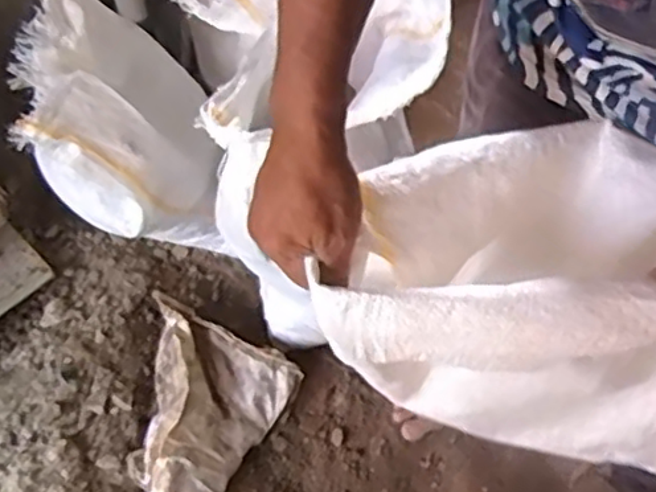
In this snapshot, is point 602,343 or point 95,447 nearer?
point 602,343

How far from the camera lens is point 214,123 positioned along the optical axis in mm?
782

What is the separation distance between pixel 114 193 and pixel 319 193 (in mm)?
583

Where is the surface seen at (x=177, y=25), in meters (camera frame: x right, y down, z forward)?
(-0.299, -0.440, 1.495)

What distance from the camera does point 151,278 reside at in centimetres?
124.3

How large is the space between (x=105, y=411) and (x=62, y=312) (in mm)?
189

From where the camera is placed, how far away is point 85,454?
1061mm

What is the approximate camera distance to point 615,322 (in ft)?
1.563

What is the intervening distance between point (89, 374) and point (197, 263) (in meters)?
0.259

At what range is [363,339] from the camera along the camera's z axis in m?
0.511

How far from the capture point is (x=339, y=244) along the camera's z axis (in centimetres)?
49.5

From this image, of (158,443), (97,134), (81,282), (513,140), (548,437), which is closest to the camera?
(513,140)

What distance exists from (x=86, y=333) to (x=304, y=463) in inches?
15.14

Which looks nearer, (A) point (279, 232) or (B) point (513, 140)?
(A) point (279, 232)

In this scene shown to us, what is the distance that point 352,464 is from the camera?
1136 millimetres

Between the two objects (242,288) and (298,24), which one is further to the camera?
(242,288)

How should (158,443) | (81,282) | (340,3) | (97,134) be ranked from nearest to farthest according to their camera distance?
(340,3)
(97,134)
(158,443)
(81,282)

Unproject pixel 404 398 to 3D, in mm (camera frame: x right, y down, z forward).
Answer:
(68, 135, 672)

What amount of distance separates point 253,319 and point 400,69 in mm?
492

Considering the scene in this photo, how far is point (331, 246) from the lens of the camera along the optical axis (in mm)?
493

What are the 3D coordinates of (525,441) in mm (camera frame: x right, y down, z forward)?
(195, 192, 745)

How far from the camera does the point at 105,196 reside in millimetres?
1006

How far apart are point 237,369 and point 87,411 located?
0.219 m
